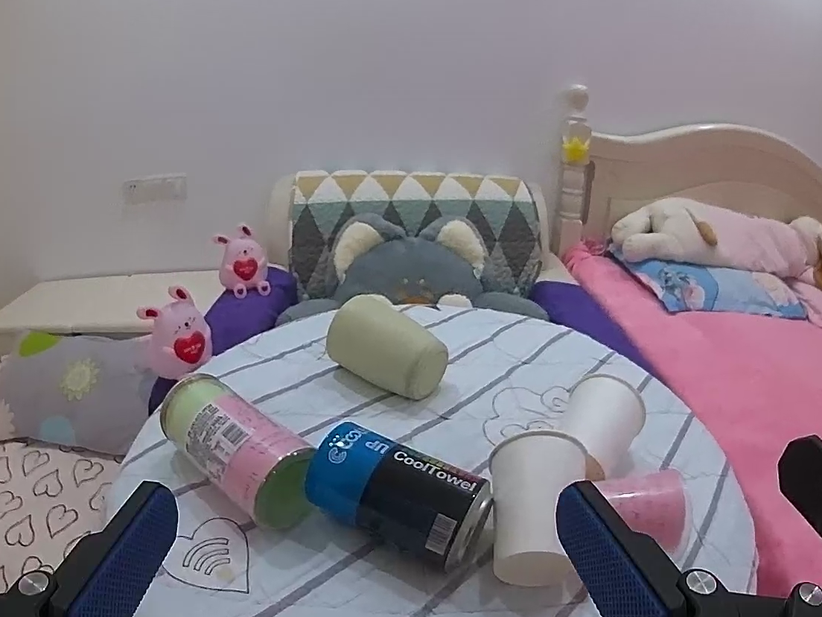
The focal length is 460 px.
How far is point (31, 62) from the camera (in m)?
1.071
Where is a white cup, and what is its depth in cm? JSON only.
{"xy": [532, 466], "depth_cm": 27.4}
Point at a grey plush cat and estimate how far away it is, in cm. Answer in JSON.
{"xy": [438, 267], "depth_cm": 104.1}
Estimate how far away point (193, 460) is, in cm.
31.8
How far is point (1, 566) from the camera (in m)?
0.644
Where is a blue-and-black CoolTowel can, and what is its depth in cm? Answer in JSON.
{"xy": [371, 482], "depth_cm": 27.4}
